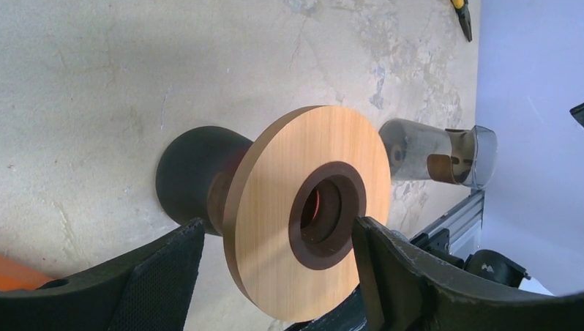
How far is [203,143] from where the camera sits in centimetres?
25.6

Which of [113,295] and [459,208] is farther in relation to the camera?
[459,208]

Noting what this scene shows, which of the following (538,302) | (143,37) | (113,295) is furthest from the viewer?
(143,37)

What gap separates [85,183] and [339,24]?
299 millimetres

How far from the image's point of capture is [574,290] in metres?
0.634

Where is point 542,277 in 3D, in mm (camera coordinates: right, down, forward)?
(562, 250, 678)

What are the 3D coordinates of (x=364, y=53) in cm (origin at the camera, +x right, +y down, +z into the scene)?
(9.3, -14.2, 39.7)

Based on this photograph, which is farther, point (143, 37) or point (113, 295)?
point (143, 37)

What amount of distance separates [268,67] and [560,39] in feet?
1.968

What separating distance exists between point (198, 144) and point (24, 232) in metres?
0.125

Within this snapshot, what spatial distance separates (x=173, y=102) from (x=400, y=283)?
22.4cm

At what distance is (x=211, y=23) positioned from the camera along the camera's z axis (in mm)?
265

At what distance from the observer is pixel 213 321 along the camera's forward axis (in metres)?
0.304

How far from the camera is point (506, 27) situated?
627 mm

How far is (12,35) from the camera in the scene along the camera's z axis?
0.189 m

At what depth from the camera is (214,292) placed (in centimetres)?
30.1

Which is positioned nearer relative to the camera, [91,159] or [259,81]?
[91,159]

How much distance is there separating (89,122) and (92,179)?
39mm

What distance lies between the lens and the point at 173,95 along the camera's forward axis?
0.252 meters

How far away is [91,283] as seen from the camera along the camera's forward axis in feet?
0.237

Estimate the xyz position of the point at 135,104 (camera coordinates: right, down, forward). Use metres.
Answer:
(-0.116, -0.045, 0.235)

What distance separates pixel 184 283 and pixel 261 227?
4.0 centimetres

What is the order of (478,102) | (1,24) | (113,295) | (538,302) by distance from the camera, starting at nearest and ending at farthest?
1. (538,302)
2. (113,295)
3. (1,24)
4. (478,102)
